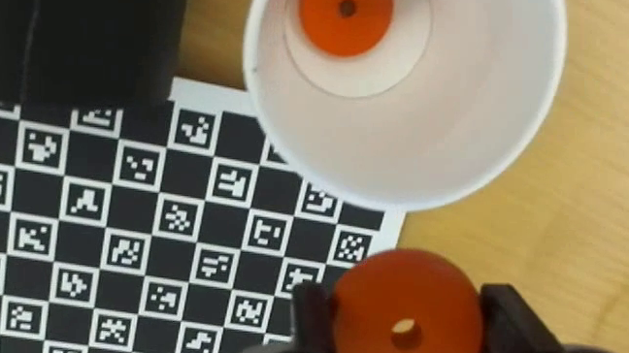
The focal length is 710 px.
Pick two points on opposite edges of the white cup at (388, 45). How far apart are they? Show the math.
True size ≈ 8.9 cm
Opposite edges: (244, 45), (566, 45)
Size in the image = 566 − 244 = 322 px
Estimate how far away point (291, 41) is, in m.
0.286
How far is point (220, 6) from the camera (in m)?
0.293
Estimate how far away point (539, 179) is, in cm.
32.3
